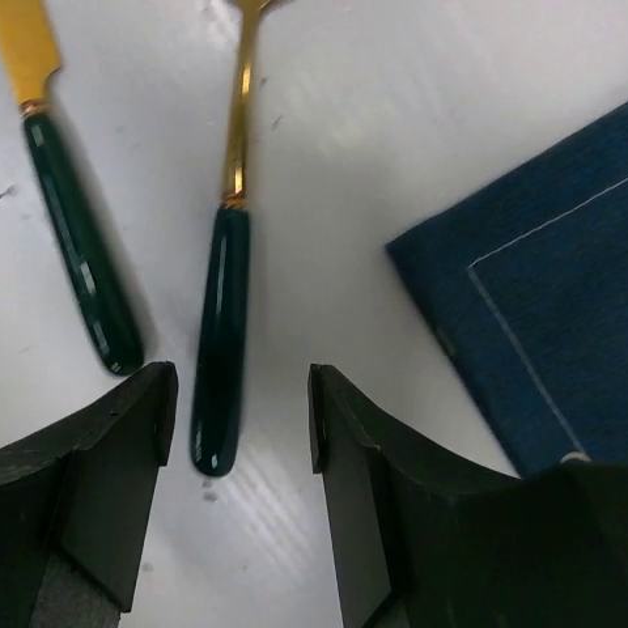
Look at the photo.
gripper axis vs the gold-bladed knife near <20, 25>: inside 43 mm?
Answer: No.
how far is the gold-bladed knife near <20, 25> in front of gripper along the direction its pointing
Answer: ~76 mm.
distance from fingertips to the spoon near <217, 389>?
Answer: ~10 mm.
